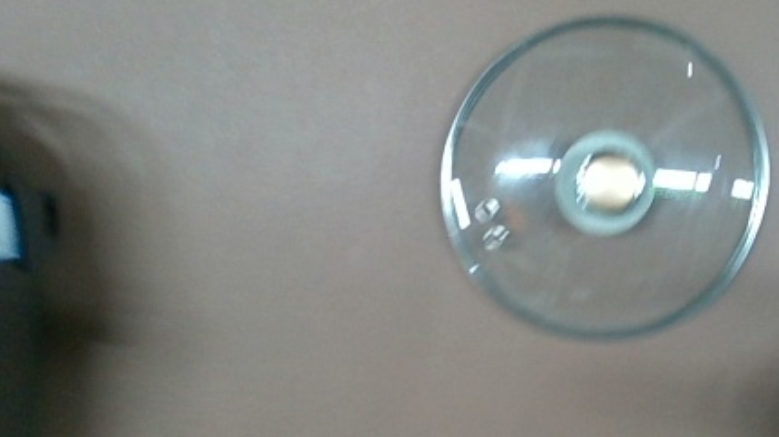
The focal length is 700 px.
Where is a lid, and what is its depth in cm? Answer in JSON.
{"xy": [608, 165], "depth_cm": 52.3}
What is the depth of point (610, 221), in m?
0.528
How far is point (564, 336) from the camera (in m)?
0.544
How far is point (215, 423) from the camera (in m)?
0.570
